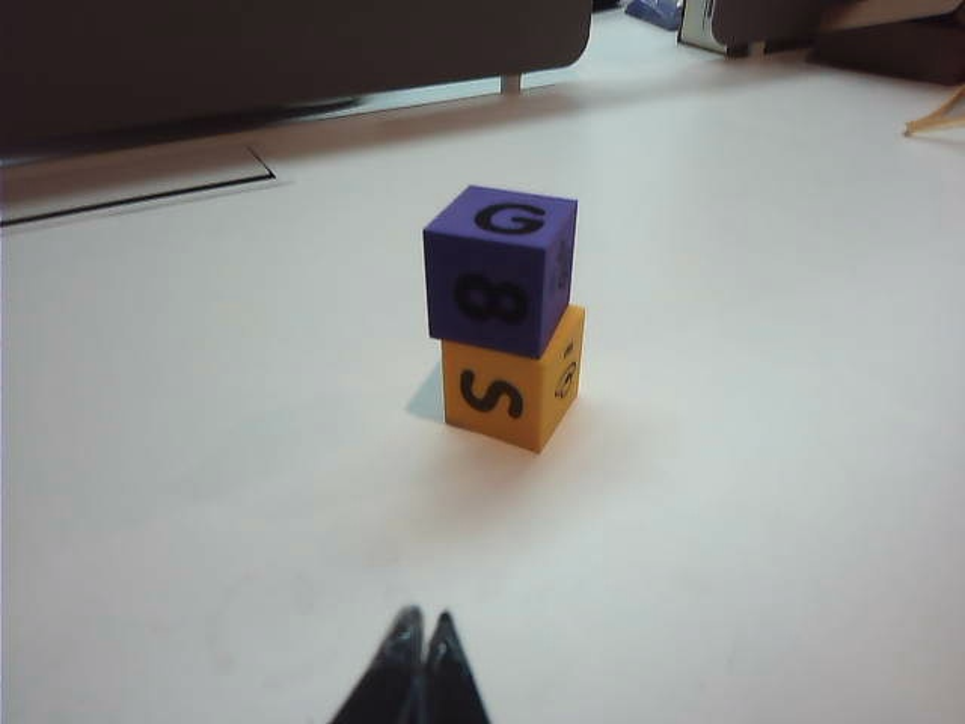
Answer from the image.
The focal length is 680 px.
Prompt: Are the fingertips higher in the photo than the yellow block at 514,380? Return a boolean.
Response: False

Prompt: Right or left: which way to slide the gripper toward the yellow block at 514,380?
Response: Right

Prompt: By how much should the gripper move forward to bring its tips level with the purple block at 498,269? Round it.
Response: 19 cm

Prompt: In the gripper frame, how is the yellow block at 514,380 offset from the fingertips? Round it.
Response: Right by 2 cm, down by 7 cm, forward by 19 cm

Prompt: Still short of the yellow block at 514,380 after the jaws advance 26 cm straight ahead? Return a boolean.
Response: False

